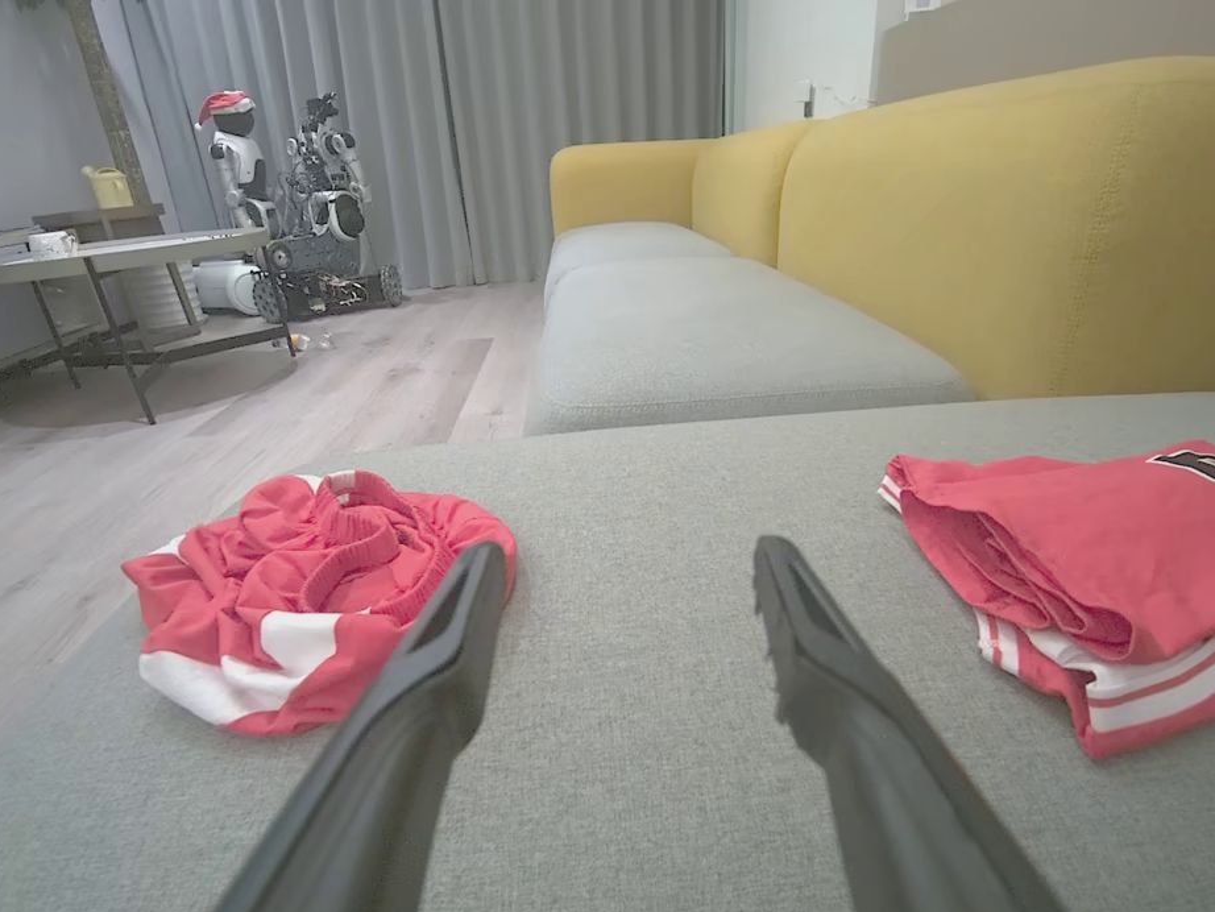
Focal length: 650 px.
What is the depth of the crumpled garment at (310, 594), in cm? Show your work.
Actual span ~ 19.3 cm
Edge pixels: (151, 687), (472, 502)
Span in pixels = sqrt((472 - 151)**2 + (687 - 502)**2) = 370 px
Distance = focal length * actual span / span in pixels = 650 * 19.3 / 370 = 33.9 cm
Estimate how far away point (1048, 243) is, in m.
0.712
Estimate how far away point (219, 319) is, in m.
3.062
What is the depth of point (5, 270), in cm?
163.8
